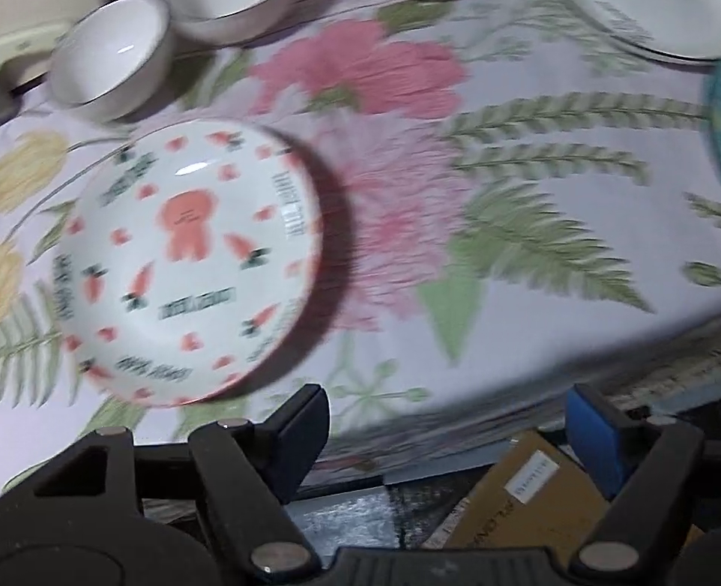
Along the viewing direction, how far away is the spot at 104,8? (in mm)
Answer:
Approximately 407mm
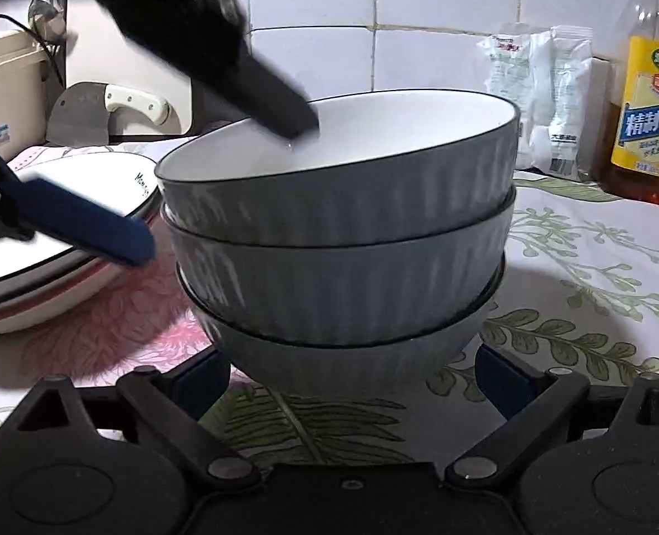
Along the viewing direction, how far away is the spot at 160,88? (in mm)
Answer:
Approximately 437mm
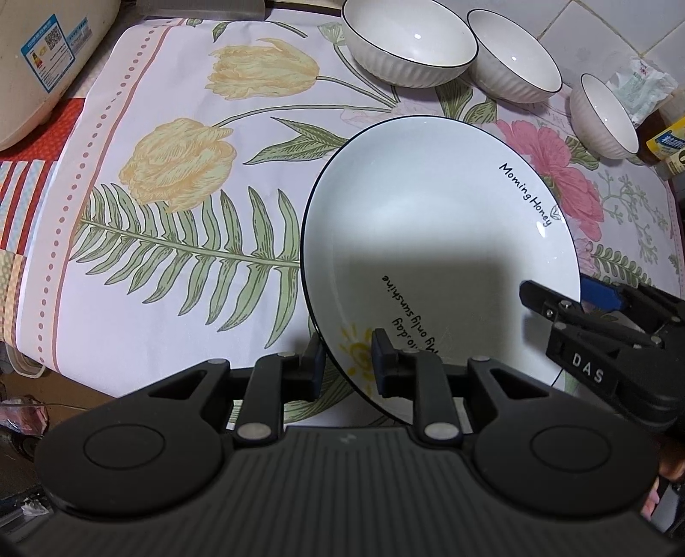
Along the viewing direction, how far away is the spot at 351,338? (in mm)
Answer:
Approximately 163mm
